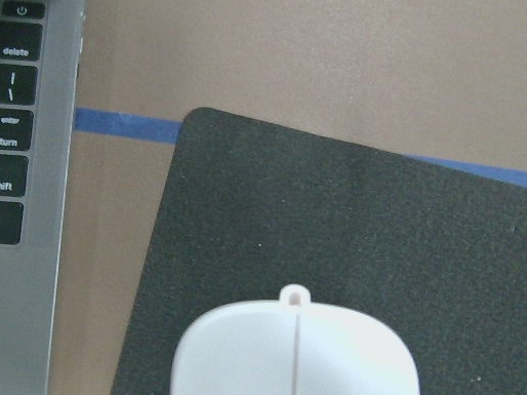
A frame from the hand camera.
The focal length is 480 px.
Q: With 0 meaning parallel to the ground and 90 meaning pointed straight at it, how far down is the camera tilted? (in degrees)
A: 79
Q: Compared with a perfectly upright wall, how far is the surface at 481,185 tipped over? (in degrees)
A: 90
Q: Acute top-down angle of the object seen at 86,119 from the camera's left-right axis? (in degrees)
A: 7
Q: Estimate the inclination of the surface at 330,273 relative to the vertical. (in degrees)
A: 89
